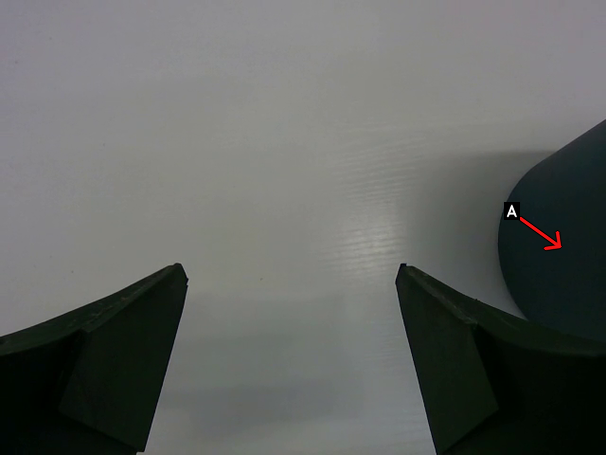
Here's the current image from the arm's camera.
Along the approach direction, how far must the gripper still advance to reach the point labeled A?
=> About 48 mm along the axis.
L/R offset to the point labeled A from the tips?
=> That's 156 mm right.
